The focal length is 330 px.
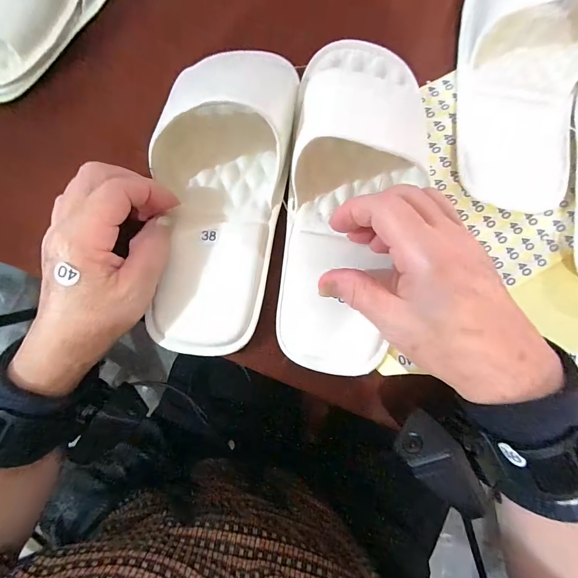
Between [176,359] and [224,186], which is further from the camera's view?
[176,359]

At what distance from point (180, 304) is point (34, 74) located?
0.700 feet

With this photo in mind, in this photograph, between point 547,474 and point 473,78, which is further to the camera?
point 473,78

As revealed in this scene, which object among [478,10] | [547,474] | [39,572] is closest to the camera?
[547,474]

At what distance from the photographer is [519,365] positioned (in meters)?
0.156

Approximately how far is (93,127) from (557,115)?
1.260ft

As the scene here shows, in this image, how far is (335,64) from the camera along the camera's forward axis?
0.789ft

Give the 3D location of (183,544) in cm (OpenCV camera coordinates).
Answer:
(-7.8, 18.9, 24.6)

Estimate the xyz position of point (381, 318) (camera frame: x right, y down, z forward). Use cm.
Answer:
(5.0, 1.6, 18.2)

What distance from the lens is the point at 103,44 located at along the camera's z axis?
28.3 cm

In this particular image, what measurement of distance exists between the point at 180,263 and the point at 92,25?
0.748 feet

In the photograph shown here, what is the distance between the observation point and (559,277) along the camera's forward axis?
9.22 inches

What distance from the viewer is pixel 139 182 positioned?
7.97 inches

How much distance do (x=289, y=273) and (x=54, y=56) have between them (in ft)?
0.830

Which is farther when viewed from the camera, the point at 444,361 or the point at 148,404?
the point at 148,404

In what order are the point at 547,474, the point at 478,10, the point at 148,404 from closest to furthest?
the point at 547,474
the point at 478,10
the point at 148,404

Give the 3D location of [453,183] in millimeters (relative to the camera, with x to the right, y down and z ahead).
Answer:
(123, -79, 250)

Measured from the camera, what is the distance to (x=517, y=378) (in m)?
0.156

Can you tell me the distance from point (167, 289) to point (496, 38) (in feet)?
1.038

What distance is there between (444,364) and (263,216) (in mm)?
144

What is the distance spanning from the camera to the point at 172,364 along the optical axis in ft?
1.368

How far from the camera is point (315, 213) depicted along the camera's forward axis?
0.766ft

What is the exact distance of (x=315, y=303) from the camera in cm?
22.5
